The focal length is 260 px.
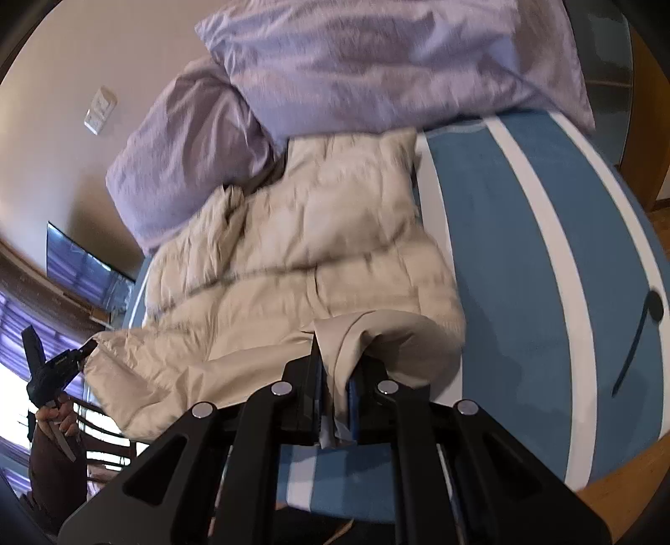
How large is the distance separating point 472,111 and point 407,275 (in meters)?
0.309

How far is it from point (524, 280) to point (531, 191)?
0.434ft

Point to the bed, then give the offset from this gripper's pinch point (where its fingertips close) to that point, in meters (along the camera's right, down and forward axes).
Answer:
(544, 251), offset (0.232, -0.061, 0.087)

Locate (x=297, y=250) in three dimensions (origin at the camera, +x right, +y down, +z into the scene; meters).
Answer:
(-0.041, -0.026, 0.285)

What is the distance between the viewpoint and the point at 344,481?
0.183 metres

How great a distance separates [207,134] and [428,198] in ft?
1.524

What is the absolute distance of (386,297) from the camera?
0.238 m

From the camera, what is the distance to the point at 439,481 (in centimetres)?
4.1

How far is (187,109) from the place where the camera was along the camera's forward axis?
0.404 metres

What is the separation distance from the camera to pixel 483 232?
26.6 cm

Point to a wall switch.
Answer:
[100,109]

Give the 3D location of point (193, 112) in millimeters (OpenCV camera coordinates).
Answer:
(-300, -345, 413)

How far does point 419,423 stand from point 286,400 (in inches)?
1.62

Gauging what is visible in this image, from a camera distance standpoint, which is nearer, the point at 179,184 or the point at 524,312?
the point at 524,312

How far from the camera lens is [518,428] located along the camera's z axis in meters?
0.156

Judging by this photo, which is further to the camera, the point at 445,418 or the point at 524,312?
the point at 524,312

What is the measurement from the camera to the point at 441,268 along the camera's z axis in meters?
0.236

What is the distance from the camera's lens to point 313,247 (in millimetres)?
275

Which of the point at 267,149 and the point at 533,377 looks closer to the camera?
the point at 533,377
